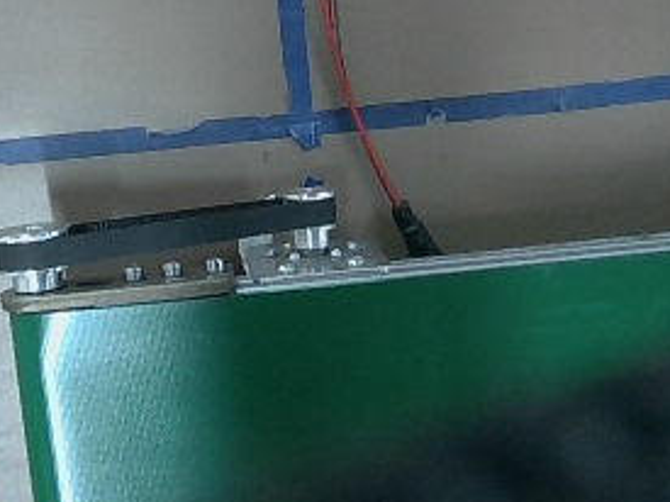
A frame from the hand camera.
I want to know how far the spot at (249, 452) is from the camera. 39.7 cm
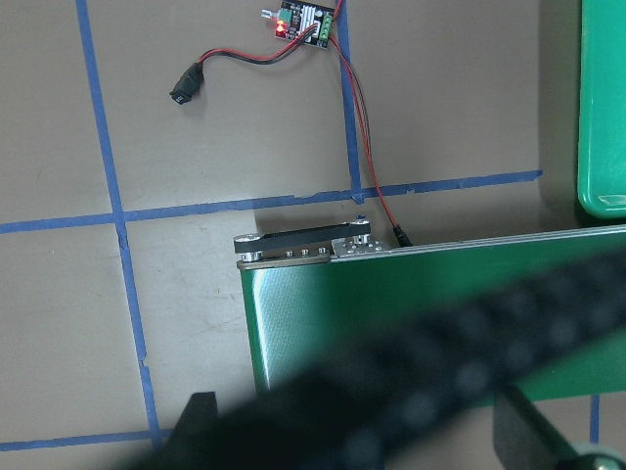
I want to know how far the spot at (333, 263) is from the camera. 38.9 cm
